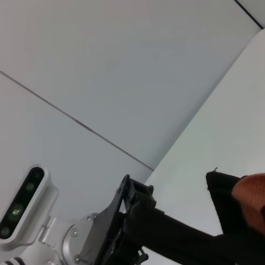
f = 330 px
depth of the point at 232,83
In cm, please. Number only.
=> 68.7
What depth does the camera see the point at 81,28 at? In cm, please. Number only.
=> 65.2
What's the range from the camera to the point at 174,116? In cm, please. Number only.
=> 74.6
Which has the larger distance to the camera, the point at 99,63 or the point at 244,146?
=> point at 99,63
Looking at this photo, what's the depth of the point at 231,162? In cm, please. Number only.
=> 55.4
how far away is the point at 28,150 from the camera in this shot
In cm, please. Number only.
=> 68.6
